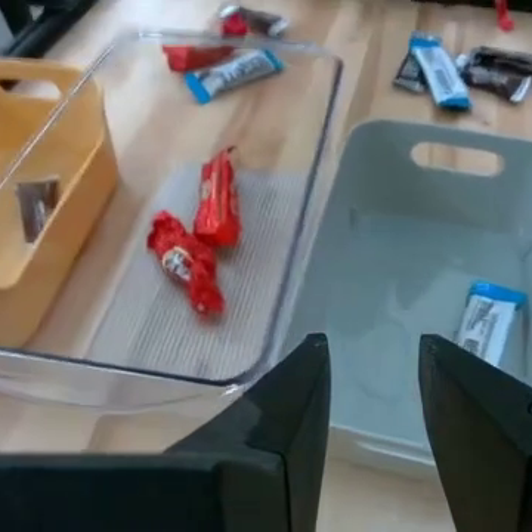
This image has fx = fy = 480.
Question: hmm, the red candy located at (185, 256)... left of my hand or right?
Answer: left

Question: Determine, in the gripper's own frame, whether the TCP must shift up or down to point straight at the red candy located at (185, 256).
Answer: down

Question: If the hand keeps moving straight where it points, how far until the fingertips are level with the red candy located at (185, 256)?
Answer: 0.193 m

